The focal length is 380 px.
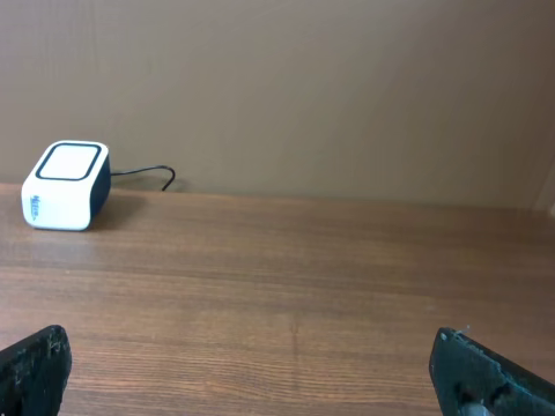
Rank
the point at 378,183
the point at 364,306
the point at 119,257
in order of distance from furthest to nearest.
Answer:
the point at 378,183 → the point at 119,257 → the point at 364,306

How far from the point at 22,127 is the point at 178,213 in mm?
293

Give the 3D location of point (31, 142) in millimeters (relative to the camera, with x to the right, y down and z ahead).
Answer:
(-399, -106, 578)

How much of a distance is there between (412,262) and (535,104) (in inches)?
13.64

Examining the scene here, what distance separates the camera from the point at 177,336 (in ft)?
1.096

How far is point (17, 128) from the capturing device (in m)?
0.567

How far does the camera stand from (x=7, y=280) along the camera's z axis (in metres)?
0.376

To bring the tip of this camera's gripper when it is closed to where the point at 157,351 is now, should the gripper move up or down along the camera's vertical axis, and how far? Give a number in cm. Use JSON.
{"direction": "down", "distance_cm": 9.0}

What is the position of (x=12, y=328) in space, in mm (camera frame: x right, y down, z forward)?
(-239, 109, 320)

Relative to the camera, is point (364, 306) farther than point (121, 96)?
No

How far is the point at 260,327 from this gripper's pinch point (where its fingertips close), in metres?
0.274

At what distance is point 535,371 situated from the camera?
346 mm

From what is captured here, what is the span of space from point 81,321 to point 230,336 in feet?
0.460

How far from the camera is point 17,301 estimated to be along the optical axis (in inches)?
13.85

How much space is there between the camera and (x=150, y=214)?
1.774 ft

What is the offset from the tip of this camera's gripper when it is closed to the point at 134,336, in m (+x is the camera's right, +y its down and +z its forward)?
(-0.122, 0.081, 0.234)

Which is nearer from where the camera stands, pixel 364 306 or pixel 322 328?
pixel 322 328

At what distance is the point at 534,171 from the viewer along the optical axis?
2.147ft

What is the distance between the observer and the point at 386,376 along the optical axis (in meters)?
0.321

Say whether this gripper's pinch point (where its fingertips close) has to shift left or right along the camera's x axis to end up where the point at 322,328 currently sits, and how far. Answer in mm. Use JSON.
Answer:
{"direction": "right", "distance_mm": 49}

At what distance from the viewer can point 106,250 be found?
44.6cm

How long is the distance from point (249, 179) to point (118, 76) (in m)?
0.256

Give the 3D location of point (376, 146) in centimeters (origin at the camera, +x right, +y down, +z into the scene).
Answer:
(15.8, -10.0, 61.8)

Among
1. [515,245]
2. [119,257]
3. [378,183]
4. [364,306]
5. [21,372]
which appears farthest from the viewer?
[378,183]

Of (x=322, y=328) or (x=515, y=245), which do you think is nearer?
(x=322, y=328)

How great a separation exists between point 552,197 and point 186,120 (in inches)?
24.95

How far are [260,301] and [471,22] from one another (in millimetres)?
491
